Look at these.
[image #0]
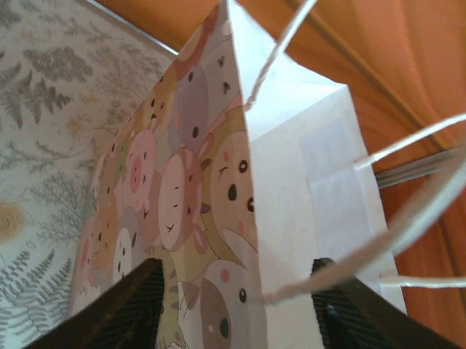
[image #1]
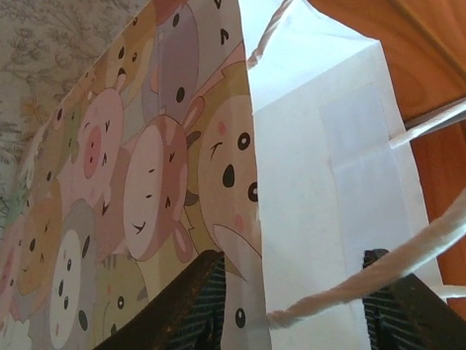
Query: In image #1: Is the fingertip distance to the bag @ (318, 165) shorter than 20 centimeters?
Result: Yes.
